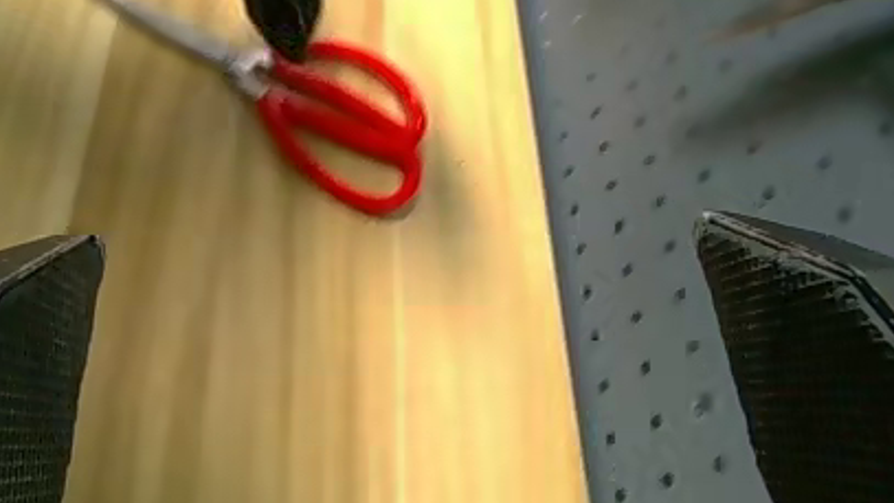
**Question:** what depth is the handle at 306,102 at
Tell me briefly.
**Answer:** 15.5 in, roughly.

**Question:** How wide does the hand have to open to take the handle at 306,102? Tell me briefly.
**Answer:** About 3.3 in across.

